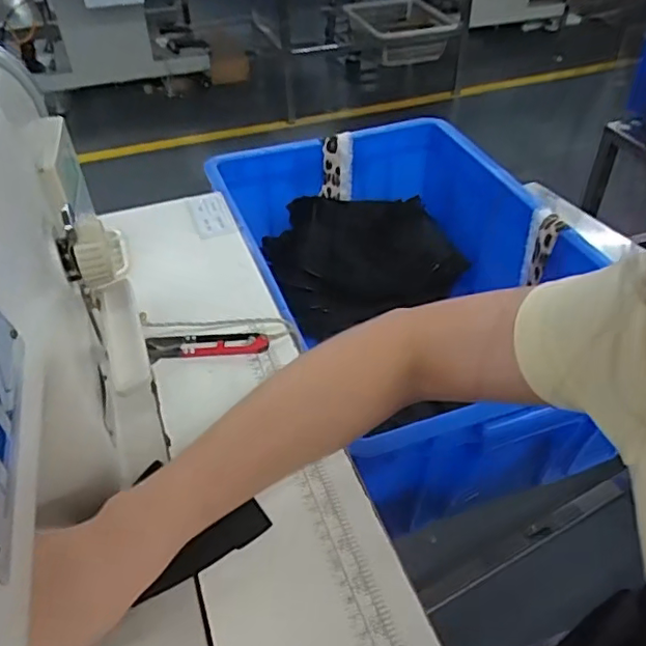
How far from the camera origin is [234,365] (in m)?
0.468

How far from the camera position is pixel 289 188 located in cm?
88.8

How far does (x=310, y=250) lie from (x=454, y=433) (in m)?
0.374

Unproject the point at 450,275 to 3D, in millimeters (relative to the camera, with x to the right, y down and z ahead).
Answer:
(182, -68, 856)

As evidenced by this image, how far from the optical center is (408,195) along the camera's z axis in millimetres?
943

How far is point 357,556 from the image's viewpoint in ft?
1.162

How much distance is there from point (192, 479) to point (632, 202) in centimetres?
157.1

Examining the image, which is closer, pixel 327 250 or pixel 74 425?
pixel 74 425

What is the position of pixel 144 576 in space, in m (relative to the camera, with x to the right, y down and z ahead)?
(-0.087, 0.123, 0.291)

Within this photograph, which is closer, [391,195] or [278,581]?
[278,581]

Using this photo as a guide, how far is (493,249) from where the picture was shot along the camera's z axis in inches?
33.49

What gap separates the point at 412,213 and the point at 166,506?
69.0 cm

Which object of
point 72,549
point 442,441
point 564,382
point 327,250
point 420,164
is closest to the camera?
point 72,549

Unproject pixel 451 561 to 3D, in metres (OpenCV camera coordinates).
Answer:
(0.215, 0.399, 1.003)

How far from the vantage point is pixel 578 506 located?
108.1cm

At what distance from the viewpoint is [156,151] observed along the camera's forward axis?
2491 millimetres

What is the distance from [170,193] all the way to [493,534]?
2.110 metres

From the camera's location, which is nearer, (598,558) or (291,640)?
(291,640)

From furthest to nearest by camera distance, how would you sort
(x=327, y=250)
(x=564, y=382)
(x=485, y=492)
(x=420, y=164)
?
(x=420, y=164) → (x=327, y=250) → (x=485, y=492) → (x=564, y=382)

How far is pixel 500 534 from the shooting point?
3.396 ft

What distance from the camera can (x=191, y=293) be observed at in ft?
1.814

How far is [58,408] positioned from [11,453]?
0.125m

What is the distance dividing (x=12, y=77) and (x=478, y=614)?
990mm
